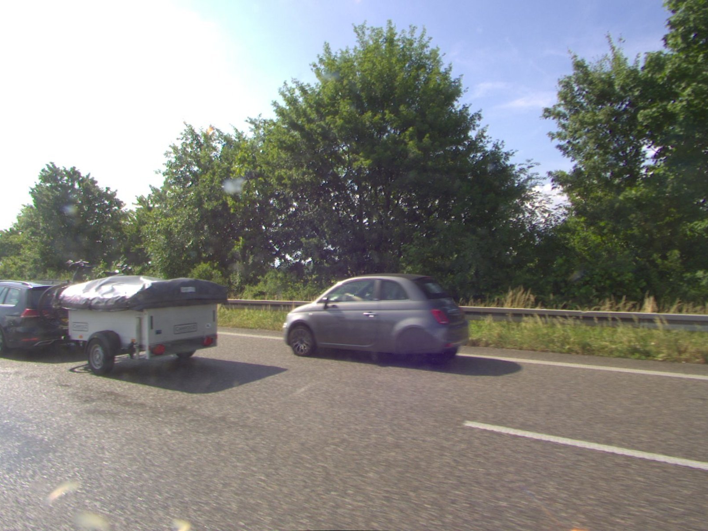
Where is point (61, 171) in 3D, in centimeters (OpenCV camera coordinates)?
(-1937, -598, 2825)

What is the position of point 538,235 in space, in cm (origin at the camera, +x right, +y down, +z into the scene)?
(536, -83, 1287)

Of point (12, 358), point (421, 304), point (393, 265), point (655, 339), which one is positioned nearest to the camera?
point (421, 304)

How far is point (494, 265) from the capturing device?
14.0 meters

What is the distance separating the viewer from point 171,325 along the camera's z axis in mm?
6173

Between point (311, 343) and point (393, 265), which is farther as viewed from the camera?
point (393, 265)

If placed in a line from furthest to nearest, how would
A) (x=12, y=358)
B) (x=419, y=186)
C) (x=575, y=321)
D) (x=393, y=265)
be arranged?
(x=393, y=265)
(x=419, y=186)
(x=575, y=321)
(x=12, y=358)

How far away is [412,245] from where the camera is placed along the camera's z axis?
15.8 m

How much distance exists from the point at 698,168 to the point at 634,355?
26.4 feet

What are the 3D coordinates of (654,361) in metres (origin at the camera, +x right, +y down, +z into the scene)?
(5.29, 1.63, 7.82)

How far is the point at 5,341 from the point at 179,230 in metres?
13.8

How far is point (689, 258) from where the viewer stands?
11.5m

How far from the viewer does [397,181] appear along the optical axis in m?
13.7

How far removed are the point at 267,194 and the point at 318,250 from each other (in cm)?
376

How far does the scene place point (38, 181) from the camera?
28825 millimetres

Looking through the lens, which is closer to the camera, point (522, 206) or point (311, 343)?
point (311, 343)

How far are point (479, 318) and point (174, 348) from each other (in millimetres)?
4819

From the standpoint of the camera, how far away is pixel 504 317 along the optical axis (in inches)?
389

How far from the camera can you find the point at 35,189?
27992 millimetres

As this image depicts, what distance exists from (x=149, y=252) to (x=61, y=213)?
33.4ft

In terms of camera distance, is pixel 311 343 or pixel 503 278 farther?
pixel 503 278

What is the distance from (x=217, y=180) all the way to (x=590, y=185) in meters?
15.1

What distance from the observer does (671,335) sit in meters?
8.08
